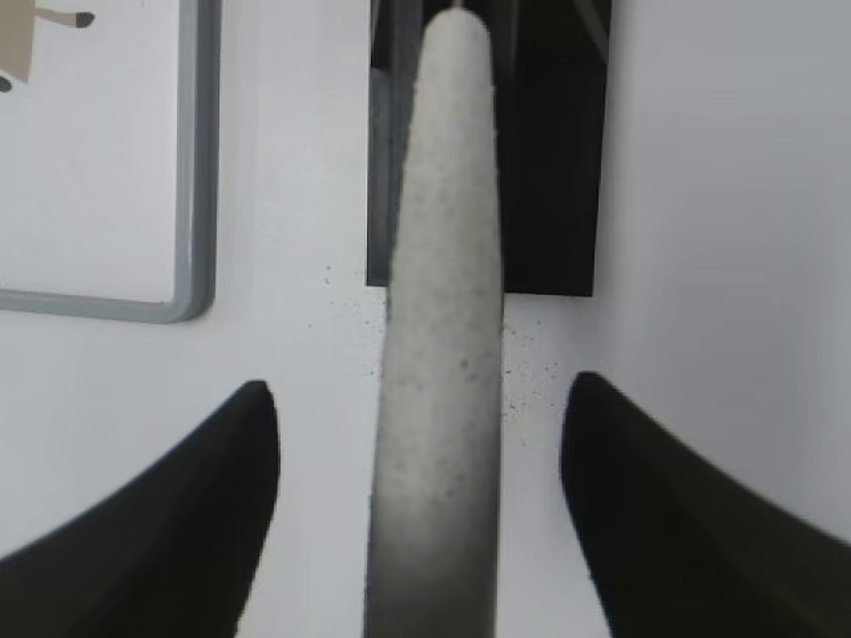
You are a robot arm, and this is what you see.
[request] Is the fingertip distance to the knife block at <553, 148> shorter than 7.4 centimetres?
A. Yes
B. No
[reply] B
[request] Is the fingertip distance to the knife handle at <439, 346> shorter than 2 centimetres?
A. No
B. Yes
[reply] A
